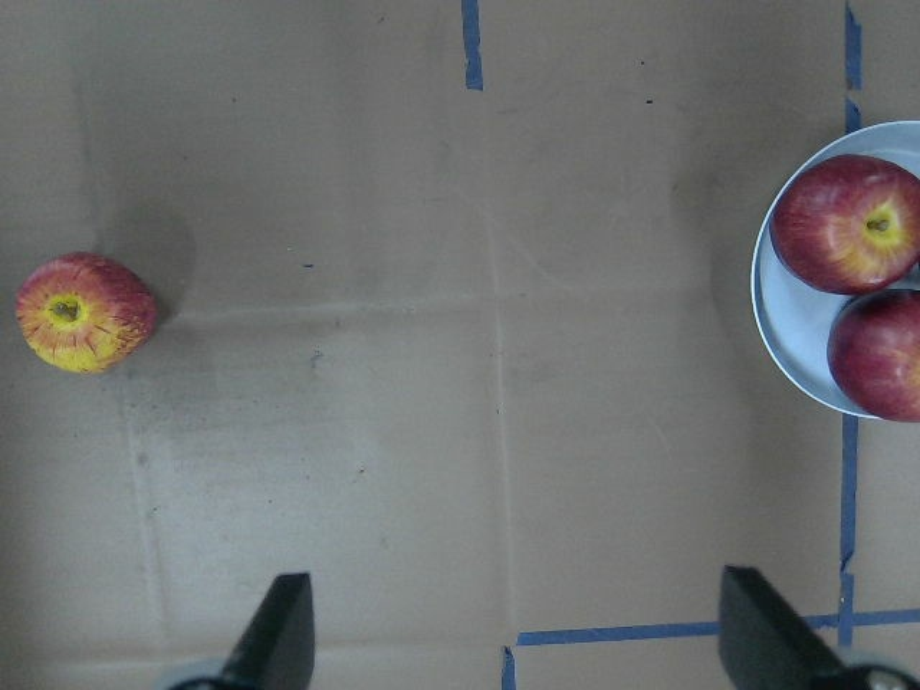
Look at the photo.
Query: Horizontal and vertical move so the jaws point at the plate at pixel x=794, y=312? I need it in centimeters. Reply in plain English.
Result: Depth aside, aligning with the plate at pixel x=794, y=312 needs a move of 19.9 centimetres right and 5.4 centimetres up.
Query: If I'm looking through this camera, how far away is the plate at pixel x=794, y=312? I need it in centimeters. Reply in plain English.
Result: The camera sees the plate at pixel x=794, y=312 at a depth of 42.6 centimetres.
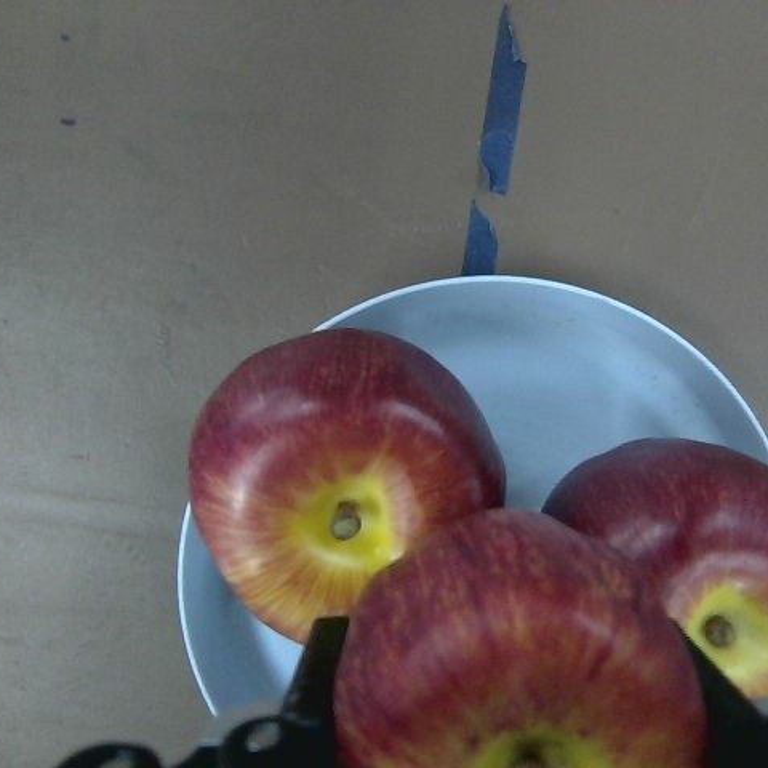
Query: Horizontal and vertical move so the jaws point at the plate at pixel x=573, y=375? I need it in centimeters. Reply in plain English.
Result: Depth aside, aligning with the plate at pixel x=573, y=375 needs a move of 2.8 centimetres right and 5.5 centimetres up.
Query: If I'm looking through this camera, how far away is the plate at pixel x=573, y=375? I need it in centimeters. Reply in plain English.
Result: The camera sees the plate at pixel x=573, y=375 at a depth of 22.4 centimetres.
